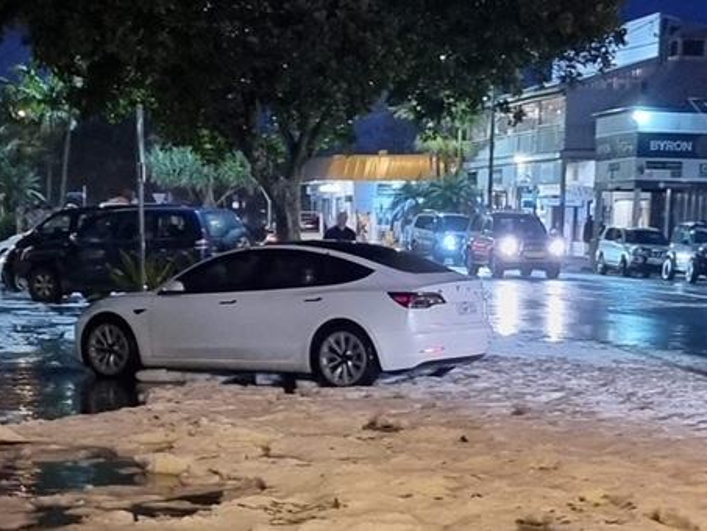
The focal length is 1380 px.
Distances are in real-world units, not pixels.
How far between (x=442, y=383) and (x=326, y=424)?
324cm

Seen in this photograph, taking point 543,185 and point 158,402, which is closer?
point 158,402

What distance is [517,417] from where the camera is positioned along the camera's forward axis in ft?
39.9

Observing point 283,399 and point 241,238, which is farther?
point 241,238

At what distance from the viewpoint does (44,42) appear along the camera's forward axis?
56.8ft

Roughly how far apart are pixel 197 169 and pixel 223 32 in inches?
2104

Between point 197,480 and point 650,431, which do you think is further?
point 650,431

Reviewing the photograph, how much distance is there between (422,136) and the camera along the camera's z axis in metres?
23.4

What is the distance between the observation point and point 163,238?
26130 millimetres

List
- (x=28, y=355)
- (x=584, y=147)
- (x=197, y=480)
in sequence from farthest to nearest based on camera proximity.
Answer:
(x=584, y=147) > (x=28, y=355) > (x=197, y=480)

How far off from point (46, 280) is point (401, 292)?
14232mm

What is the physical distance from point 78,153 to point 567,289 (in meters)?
46.0

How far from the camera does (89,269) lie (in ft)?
86.7

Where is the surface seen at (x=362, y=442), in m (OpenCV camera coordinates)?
(0.07, 1.36, 10.64)

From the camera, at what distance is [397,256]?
14.9 metres

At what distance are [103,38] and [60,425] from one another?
22.2 ft

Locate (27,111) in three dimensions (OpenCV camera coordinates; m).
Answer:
(-15.93, -7.51, 67.09)

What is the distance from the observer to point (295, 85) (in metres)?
17.8

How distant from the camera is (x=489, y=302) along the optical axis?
28665 mm

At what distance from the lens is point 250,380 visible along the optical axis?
593 inches

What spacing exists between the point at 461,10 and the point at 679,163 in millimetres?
41145

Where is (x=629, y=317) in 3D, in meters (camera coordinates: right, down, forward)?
(5.02, 0.95, 25.29)

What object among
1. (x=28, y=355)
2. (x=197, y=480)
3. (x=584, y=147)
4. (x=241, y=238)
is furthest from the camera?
(x=584, y=147)
